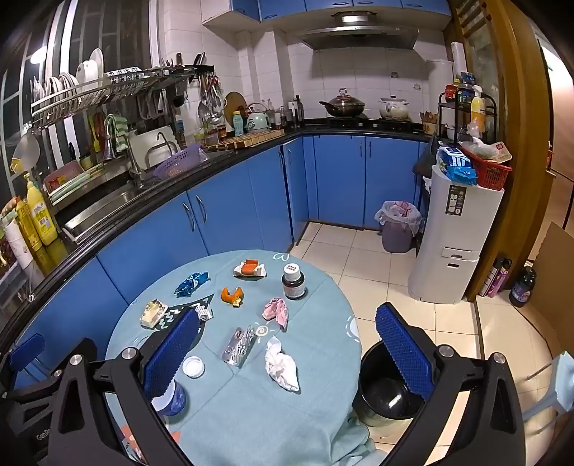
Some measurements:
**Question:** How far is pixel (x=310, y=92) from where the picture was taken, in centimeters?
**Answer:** 167.6

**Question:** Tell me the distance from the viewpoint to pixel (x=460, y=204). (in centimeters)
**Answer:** 69.6

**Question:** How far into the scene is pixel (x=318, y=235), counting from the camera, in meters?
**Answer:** 1.716

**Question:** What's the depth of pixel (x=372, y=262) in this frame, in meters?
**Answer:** 1.381

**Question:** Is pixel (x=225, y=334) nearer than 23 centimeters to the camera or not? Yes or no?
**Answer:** no

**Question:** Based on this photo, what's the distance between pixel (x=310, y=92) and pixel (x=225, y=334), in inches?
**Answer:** 80.9

